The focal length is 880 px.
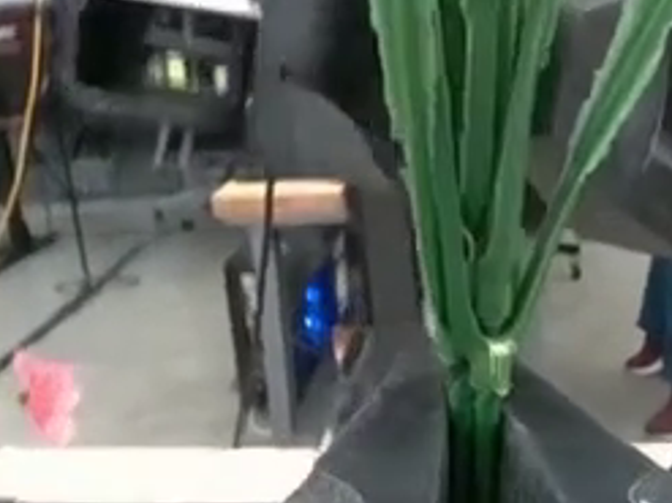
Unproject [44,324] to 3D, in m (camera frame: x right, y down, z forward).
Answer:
(-1.224, 0.309, 3.786)

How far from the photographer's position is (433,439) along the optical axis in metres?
0.081

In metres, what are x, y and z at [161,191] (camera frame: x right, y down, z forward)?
(-0.952, -0.332, 4.915)

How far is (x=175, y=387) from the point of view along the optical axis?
307.8cm

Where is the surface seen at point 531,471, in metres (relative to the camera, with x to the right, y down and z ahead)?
(0.017, 0.019, 0.076)

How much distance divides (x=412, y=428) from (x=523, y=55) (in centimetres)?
3.7

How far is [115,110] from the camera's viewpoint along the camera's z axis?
0.581ft

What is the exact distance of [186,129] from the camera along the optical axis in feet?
0.577

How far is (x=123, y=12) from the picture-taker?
0.177 meters

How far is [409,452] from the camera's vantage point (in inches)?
3.08

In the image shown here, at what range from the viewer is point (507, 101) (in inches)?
3.29

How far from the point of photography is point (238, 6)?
0.167 metres

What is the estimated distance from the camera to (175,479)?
0.759m

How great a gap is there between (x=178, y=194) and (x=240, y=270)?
7.336 ft

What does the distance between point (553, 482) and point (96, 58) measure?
13.7 centimetres

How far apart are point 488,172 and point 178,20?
107 mm
